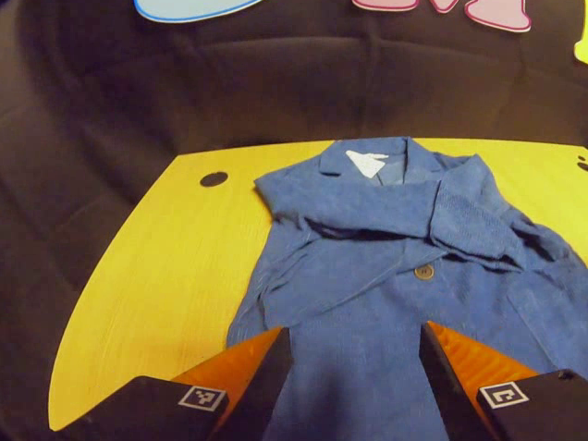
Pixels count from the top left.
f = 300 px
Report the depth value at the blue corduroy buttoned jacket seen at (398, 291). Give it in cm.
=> It's roughly 27.2 centimetres from the lens.
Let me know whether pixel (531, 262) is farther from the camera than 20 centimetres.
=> Yes
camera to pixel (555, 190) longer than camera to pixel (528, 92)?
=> No
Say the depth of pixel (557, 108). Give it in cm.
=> Approximately 45.2 centimetres.
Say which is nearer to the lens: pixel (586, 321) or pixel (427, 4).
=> Pixel (586, 321) is the nearer one.
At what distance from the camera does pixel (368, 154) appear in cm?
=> It's roughly 53.3 centimetres from the lens.
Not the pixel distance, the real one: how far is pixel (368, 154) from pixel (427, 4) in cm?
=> They're about 35.9 centimetres apart.
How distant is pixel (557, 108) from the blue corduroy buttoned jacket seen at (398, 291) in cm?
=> Close to 67.6 centimetres.
